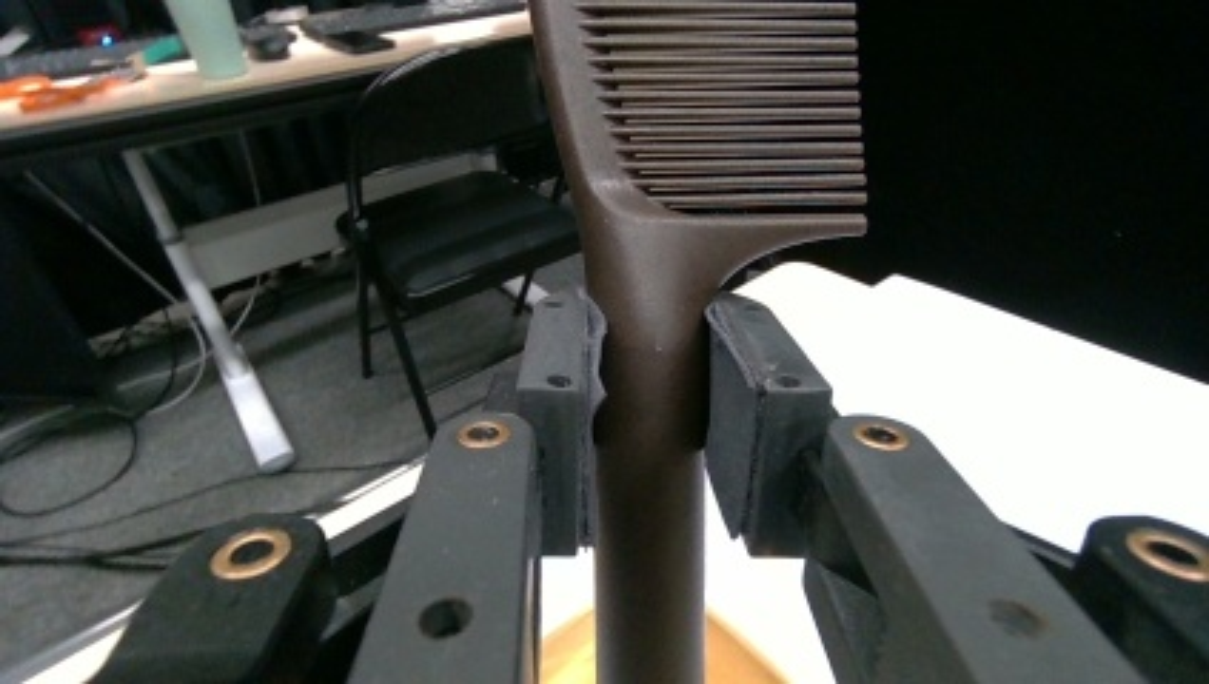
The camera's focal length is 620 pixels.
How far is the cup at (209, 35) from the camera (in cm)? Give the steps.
Real size ≈ 6.4 cm
Opposite edges: (186, 42), (235, 29)
Size in pixels = √((235 − 186)² + (42 − 29)²) = 51 px
Depth = focal length × real size ÷ size in pixels = 620 × 6.4 ÷ 51 = 77.8 cm
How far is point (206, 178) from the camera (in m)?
1.44
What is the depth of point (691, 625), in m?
0.11
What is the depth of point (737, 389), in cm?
8.6
